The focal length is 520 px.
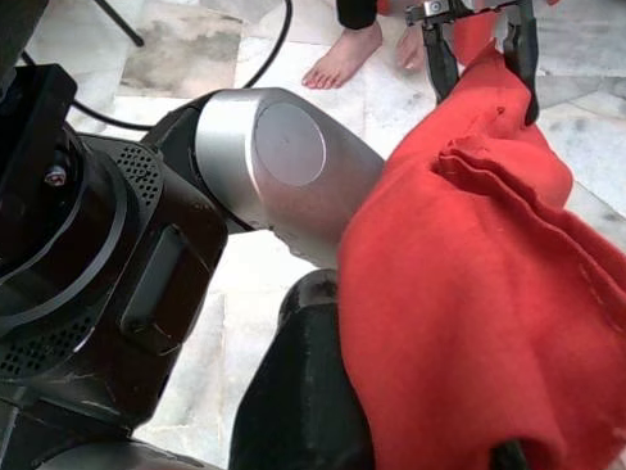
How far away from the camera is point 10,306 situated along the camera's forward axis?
7.40 inches

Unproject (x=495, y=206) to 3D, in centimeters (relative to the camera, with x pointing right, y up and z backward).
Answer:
(2.5, 0.4, -7.1)

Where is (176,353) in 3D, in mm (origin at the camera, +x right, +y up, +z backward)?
(-66, -57, -250)

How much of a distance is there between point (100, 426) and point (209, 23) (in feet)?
4.256

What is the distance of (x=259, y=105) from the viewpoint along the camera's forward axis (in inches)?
11.37

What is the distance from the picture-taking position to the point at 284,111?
0.982 ft

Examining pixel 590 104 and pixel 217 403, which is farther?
pixel 590 104

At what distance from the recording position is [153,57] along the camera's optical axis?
1.318 meters

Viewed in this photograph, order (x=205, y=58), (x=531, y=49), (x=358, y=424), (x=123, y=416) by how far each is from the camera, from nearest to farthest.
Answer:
1. (x=358, y=424)
2. (x=123, y=416)
3. (x=531, y=49)
4. (x=205, y=58)

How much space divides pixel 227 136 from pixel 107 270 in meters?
0.112

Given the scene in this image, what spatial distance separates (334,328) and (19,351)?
7.17 inches

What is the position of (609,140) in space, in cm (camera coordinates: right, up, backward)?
(57.8, 18.4, -99.7)

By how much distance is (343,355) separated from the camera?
0.061 metres

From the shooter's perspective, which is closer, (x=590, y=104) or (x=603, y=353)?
(x=603, y=353)

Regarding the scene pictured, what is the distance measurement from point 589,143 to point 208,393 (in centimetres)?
85.5

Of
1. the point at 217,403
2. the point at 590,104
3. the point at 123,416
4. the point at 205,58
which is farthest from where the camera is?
the point at 205,58

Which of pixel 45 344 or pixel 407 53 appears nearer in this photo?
pixel 45 344

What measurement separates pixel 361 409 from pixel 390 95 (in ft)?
3.737

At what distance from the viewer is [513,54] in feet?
0.958

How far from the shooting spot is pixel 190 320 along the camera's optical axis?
0.800ft

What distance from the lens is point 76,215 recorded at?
0.599 feet

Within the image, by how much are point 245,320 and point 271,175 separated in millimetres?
682

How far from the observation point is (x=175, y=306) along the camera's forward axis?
0.232 metres
